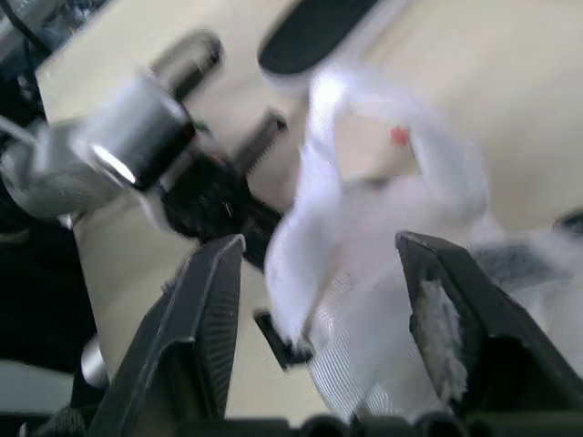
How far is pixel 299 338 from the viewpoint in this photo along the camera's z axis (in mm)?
126

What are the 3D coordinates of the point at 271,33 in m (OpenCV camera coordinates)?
(-0.019, -0.160, 0.297)

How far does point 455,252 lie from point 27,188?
291 millimetres

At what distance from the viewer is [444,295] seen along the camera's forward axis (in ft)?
0.235

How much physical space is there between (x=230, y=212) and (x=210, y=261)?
0.374ft

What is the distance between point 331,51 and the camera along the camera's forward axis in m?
0.255

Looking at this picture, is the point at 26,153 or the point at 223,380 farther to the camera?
the point at 26,153

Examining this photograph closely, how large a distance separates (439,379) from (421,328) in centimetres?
1.2

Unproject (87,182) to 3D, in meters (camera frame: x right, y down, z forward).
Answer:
(-0.146, -0.028, 0.248)

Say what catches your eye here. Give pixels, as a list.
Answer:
- white strap (320,168)

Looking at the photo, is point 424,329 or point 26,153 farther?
point 26,153

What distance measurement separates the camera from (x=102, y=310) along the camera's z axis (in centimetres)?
30.0

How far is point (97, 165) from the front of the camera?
14.8 centimetres

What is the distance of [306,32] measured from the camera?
0.277m

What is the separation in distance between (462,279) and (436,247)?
12 mm

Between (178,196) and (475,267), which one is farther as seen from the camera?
(178,196)

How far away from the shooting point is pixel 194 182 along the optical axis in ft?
0.607

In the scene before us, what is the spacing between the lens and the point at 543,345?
61 mm
